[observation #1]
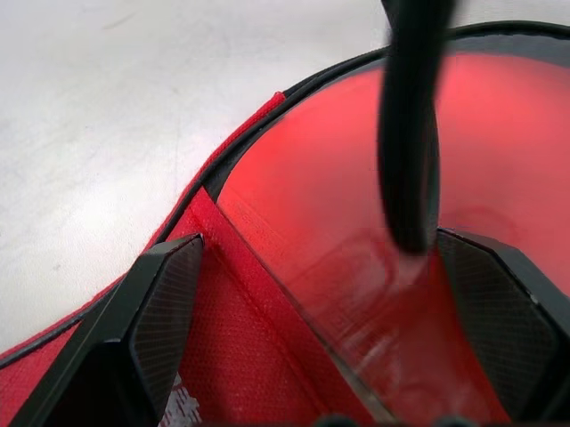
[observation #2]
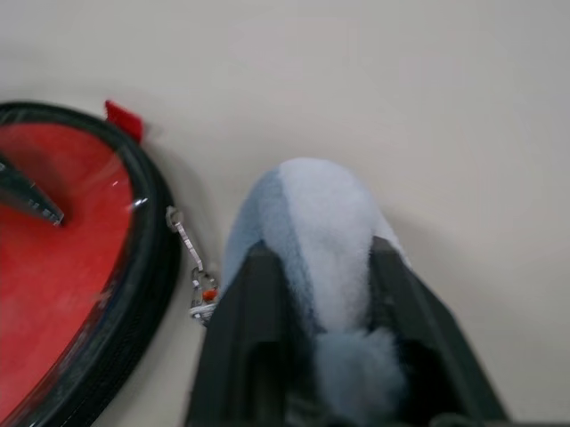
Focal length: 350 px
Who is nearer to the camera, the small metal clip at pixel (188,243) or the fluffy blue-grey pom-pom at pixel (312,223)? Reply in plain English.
The fluffy blue-grey pom-pom is the nearer one.
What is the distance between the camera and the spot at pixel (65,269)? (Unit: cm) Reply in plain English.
Looks like 14.7 centimetres.
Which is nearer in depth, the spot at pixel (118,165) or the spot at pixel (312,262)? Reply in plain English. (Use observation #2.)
The closer one is the spot at pixel (312,262).
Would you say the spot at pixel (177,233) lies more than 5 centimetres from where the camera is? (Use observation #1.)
Yes.
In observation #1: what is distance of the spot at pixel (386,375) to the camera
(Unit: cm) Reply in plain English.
I'd estimate 8.6 centimetres.
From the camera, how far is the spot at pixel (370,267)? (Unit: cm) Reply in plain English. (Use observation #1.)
The camera is 9.8 centimetres from the spot at pixel (370,267).
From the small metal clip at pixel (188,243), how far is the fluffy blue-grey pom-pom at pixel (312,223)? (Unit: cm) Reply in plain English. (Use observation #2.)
The distance is about 10.0 centimetres.
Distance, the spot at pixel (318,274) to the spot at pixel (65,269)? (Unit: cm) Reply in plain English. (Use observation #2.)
Close to 12.5 centimetres.
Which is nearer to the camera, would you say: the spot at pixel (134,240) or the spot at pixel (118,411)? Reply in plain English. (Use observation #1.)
The spot at pixel (118,411) is nearer the lens.
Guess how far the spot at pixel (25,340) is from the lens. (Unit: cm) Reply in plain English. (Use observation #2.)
The depth is 13.4 centimetres.
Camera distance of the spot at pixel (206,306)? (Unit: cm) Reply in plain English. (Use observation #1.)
It's 9.9 centimetres away.
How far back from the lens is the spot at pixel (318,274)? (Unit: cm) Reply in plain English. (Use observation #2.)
It's 7.1 centimetres away.
